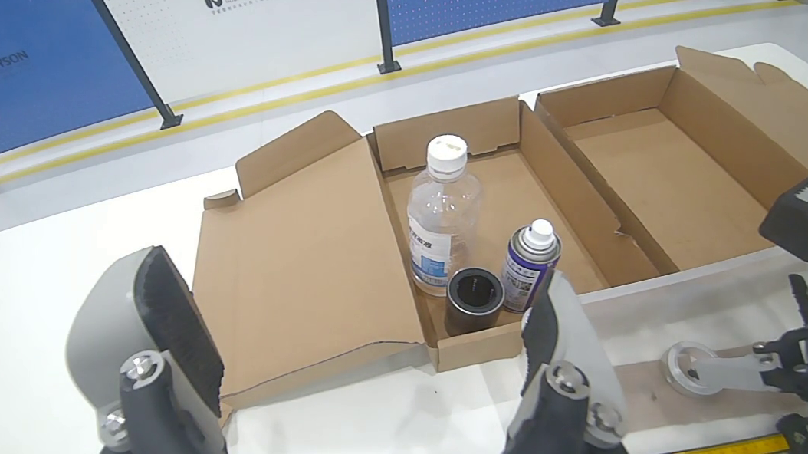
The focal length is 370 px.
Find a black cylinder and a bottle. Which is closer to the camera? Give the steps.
Black cylinder: pixel (473, 287), depth: about 34.2 cm
Bottle: pixel (445, 195), depth: about 29.7 cm
Depths: 29.7 < 34.2
Answer: bottle
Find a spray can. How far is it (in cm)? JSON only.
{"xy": [534, 245], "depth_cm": 30.8}
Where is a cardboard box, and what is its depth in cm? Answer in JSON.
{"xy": [691, 150], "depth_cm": 47.4}
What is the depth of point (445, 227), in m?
0.311
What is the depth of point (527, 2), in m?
2.189
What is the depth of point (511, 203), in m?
0.470
